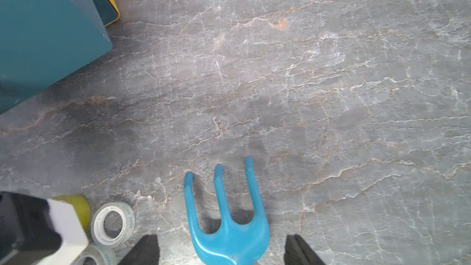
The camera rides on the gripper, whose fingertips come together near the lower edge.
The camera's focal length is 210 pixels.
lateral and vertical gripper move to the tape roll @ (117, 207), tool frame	Left by 11cm; down by 8cm.
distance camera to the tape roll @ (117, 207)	22cm.
